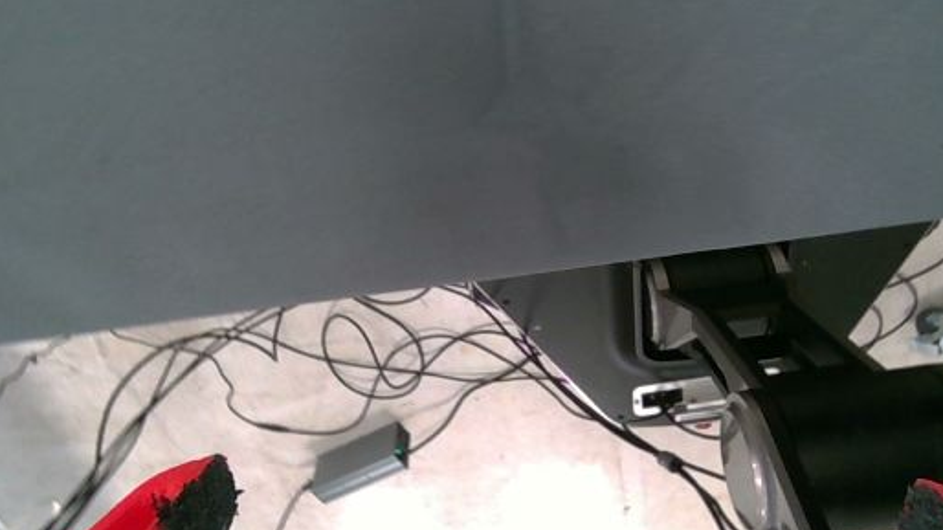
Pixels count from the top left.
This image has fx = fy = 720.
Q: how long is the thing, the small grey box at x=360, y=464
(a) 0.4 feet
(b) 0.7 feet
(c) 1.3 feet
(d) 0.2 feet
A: (b)
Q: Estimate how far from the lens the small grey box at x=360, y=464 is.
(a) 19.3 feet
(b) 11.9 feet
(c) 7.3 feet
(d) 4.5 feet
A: (d)
